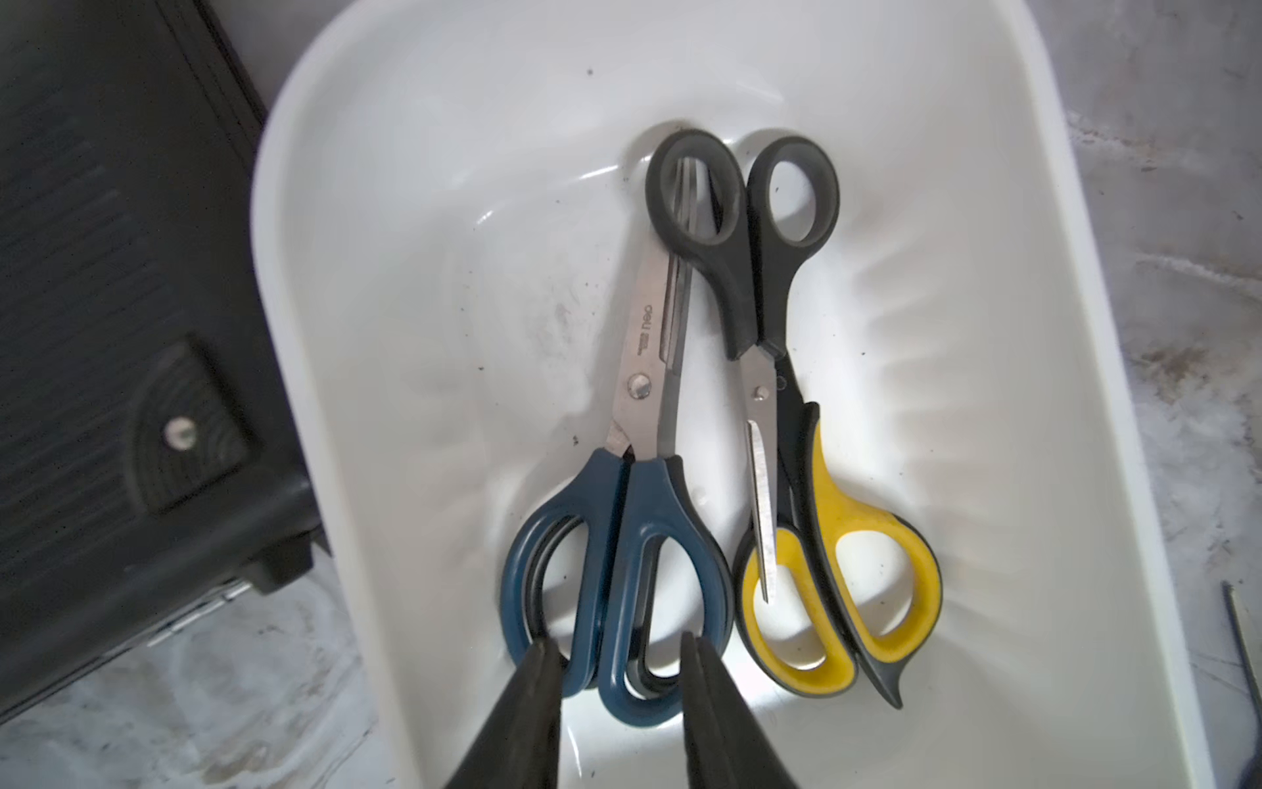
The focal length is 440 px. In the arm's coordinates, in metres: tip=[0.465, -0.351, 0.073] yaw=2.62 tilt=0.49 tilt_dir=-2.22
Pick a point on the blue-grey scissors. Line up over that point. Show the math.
Blue-grey scissors: at (639, 425)
Going straight down, the gripper lands at: (619, 610)
Error right in the picture ~ 0.006 m
Error up in the picture ~ 0.046 m
Picture right, in the arm's axes = (cos(yaw), sin(yaw)) = (cos(2.62), sin(2.62)) = (-0.867, 0.498)
Picture up, in the arm's axes = (-sin(yaw), cos(yaw)) = (-0.498, -0.867)
Move = error right * picture right + error up * picture up = 0.006 * (-0.867, 0.498) + 0.046 * (-0.498, -0.867) = (-0.028, -0.037) m
Goal = tip + move = (0.465, -0.351) + (-0.028, -0.037) = (0.437, -0.388) m
Distance to move = sqrt((-0.028)**2 + (-0.037)**2) = 0.046 m
Already lined up (within 0.02 m)? 0.046 >= 0.02, so no
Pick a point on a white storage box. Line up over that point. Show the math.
White storage box: at (444, 171)
Going straight down, the gripper lands at: (619, 610)
Error right in the picture ~ -0.047 m
Error up in the picture ~ 0.112 m
Picture right, in the arm's axes = (cos(yaw), sin(yaw)) = (cos(2.62), sin(2.62)) = (-0.867, 0.498)
Picture up, in the arm's axes = (-sin(yaw), cos(yaw)) = (-0.498, -0.867)
Move = error right * picture right + error up * picture up = -0.047 * (-0.867, 0.498) + 0.112 * (-0.498, -0.867) = (-0.015, -0.121) m
Goal = tip + move = (0.465, -0.351) + (-0.015, -0.121) = (0.450, -0.472) m
Distance to move = sqrt((-0.015)**2 + (-0.121)**2) = 0.122 m
Already lined up (within 0.02 m)? 0.122 >= 0.02, so no
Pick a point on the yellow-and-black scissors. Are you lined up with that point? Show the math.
Yellow-and-black scissors: at (829, 520)
Going straight down, the gripper lands at: (619, 610)
Error right in the picture ~ 0.065 m
Error up in the picture ~ 0.018 m
Picture right, in the arm's axes = (cos(yaw), sin(yaw)) = (cos(2.62), sin(2.62)) = (-0.867, 0.498)
Picture up, in the arm's axes = (-sin(yaw), cos(yaw)) = (-0.498, -0.867)
Move = error right * picture right + error up * picture up = 0.065 * (-0.867, 0.498) + 0.018 * (-0.498, -0.867) = (-0.065, 0.017) m
Goal = tip + move = (0.465, -0.351) + (-0.065, 0.017) = (0.400, -0.334) m
Distance to move = sqrt((-0.065)**2 + 0.017**2) = 0.067 m
Lined up (within 0.02 m)? 0.067 >= 0.02, so no
